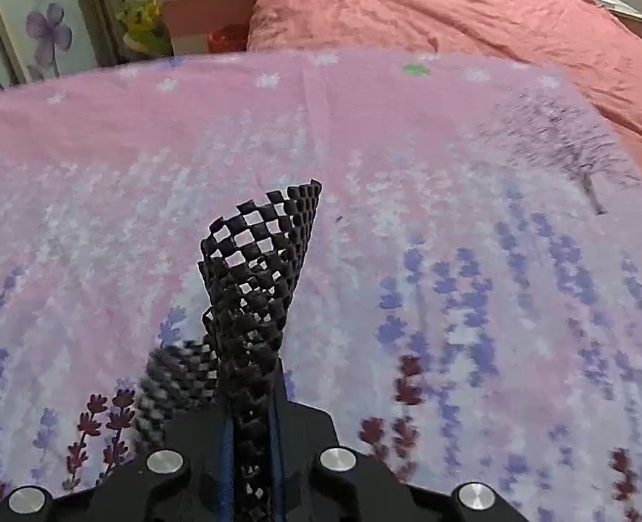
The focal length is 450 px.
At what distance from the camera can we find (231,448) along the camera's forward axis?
0.263 feet

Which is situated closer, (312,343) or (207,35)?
(312,343)

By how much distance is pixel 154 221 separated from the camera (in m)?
0.200

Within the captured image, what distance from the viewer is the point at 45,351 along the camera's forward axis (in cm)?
15.1

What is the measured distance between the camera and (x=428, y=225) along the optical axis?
195 mm

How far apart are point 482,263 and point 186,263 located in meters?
0.124

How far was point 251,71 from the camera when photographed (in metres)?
0.307

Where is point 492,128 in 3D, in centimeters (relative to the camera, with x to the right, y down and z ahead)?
(10.7, -7.9, 25.0)

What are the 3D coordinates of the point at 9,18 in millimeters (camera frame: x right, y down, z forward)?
(-1047, -866, 1105)

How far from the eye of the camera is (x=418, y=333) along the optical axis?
0.518 ft

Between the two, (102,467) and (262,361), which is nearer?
(262,361)

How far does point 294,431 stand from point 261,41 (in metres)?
1.195

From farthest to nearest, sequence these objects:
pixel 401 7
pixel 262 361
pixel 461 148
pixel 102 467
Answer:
pixel 401 7
pixel 461 148
pixel 102 467
pixel 262 361

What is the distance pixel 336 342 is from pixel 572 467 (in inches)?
3.79

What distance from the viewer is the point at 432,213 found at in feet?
0.656

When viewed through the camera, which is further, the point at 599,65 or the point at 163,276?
the point at 599,65

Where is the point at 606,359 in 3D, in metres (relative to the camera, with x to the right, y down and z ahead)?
(0.113, 0.037, 0.145)

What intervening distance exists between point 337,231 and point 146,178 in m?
0.110

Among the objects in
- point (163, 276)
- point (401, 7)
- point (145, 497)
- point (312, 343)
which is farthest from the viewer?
point (401, 7)

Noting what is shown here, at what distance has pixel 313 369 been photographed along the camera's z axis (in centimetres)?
14.9

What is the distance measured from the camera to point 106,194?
0.217 meters

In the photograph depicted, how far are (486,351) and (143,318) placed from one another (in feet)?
0.426

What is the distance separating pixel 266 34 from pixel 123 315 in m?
1.142
